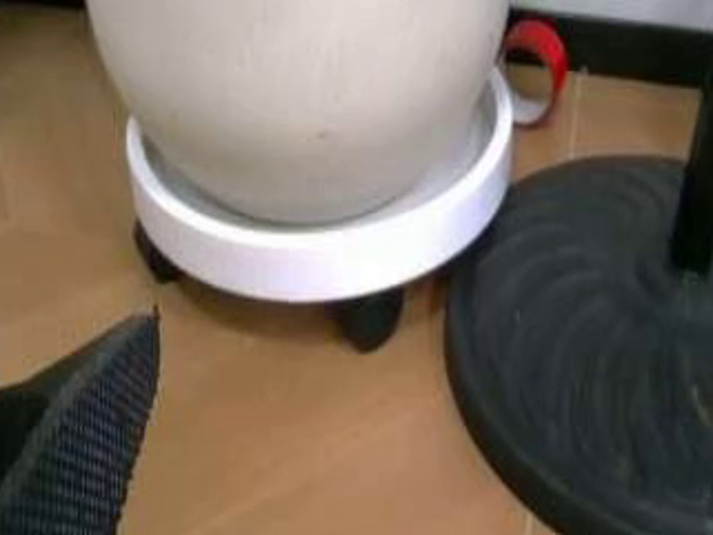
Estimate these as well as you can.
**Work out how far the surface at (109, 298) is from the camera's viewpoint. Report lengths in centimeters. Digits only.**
76.3

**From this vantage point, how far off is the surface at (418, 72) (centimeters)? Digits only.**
57.8

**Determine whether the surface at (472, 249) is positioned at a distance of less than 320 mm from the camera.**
no

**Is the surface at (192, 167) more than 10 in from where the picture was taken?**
yes

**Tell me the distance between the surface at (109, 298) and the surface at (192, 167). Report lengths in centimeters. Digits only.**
19.5

